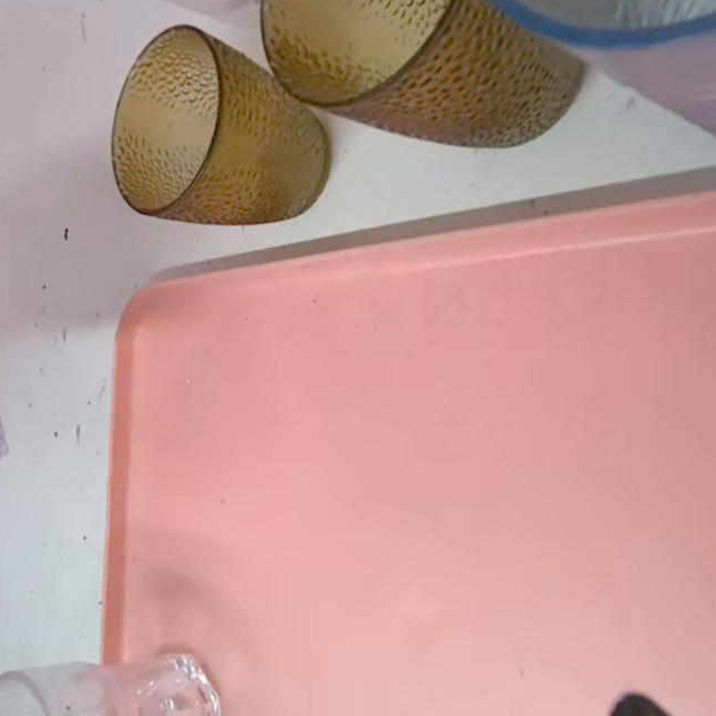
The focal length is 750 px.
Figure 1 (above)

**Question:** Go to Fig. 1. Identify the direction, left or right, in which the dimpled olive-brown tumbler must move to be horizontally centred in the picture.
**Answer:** right

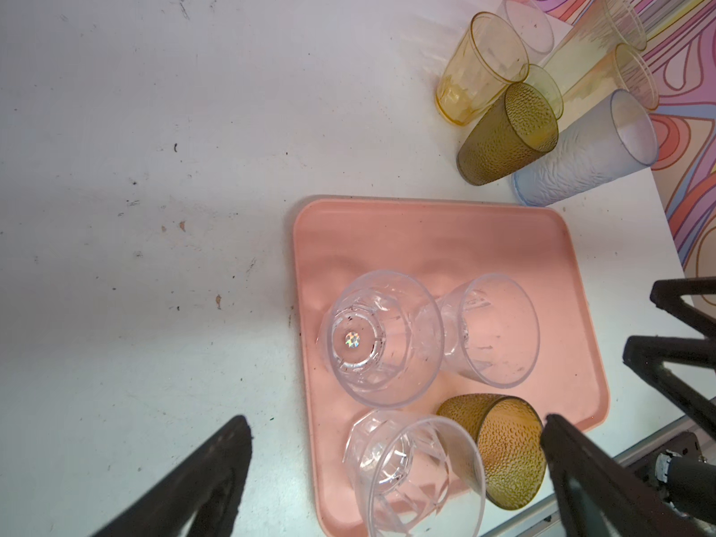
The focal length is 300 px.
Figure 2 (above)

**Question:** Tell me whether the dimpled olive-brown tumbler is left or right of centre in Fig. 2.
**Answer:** right

